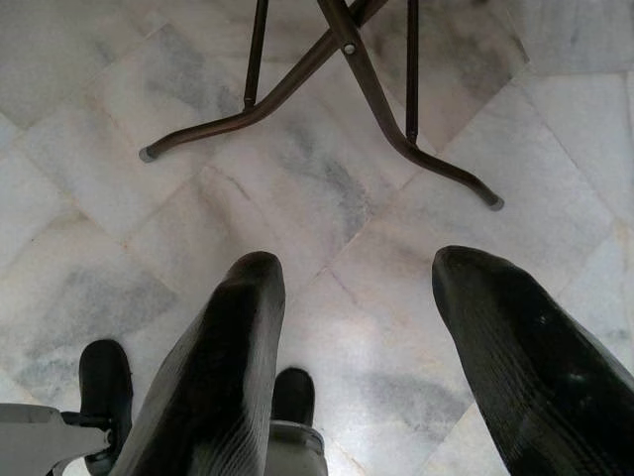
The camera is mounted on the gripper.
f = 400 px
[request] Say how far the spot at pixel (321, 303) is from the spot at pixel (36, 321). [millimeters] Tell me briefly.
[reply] Straight line: 460 mm.
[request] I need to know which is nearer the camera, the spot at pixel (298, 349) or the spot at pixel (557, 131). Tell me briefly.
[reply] The spot at pixel (298, 349), by the look of it.
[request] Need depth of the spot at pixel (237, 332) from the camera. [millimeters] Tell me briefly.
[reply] The spot at pixel (237, 332) sits about 64 mm away.
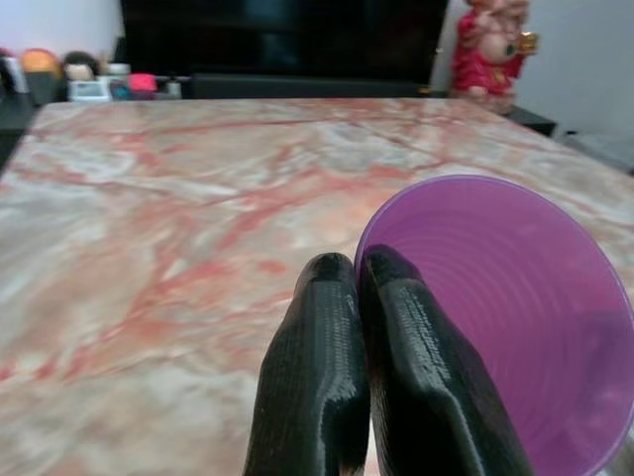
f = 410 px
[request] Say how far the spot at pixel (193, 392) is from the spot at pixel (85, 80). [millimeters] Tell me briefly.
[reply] Straight line: 1122 mm.
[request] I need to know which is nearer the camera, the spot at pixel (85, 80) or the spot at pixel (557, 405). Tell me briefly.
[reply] The spot at pixel (557, 405), by the look of it.
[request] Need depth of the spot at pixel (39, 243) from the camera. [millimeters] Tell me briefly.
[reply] The spot at pixel (39, 243) sits about 358 mm away.
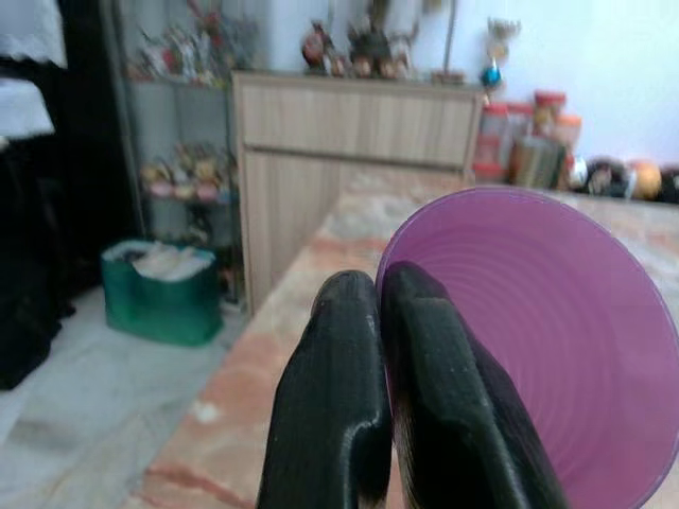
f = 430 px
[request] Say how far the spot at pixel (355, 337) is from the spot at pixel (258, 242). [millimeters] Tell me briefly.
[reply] Straight line: 1157 mm.
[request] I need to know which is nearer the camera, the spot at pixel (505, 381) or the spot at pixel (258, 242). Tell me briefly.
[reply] The spot at pixel (505, 381), by the look of it.
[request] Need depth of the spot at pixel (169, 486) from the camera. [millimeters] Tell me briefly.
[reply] The spot at pixel (169, 486) sits about 247 mm away.
